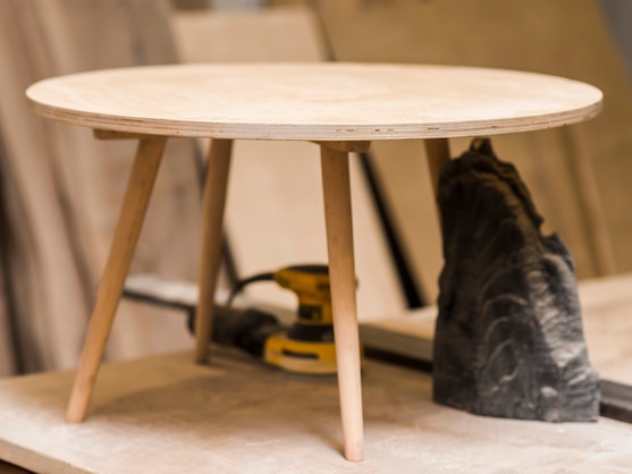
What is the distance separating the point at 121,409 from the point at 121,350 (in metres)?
1.87

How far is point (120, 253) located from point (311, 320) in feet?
1.97

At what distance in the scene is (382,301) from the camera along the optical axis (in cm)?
529

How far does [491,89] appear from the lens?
286 cm

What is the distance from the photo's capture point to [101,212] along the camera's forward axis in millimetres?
4775

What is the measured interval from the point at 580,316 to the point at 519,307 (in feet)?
0.34

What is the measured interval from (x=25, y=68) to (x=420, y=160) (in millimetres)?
1382

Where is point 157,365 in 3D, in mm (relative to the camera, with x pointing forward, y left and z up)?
(3412, 300, -243)

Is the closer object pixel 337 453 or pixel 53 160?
pixel 337 453

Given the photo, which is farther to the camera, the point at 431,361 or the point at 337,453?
the point at 431,361

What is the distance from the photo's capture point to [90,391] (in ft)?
9.45

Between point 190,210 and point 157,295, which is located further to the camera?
point 190,210

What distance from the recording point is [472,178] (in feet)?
9.51

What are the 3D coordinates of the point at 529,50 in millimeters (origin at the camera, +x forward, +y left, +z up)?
(5835, -687, 602)

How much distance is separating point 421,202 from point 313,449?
2816 mm

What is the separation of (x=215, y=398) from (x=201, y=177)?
82.5 inches

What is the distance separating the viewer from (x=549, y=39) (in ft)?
19.4

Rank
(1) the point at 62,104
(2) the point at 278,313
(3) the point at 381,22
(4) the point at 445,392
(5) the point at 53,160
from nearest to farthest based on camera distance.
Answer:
(1) the point at 62,104 → (4) the point at 445,392 → (2) the point at 278,313 → (5) the point at 53,160 → (3) the point at 381,22

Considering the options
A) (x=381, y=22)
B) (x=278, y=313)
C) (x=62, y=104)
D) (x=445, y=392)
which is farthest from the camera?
(x=381, y=22)

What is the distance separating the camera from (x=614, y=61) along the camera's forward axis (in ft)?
19.7

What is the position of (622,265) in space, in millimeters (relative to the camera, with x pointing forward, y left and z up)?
(5886, -996, -94)

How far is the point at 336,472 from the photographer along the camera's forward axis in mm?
2559

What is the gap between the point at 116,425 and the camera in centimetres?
288
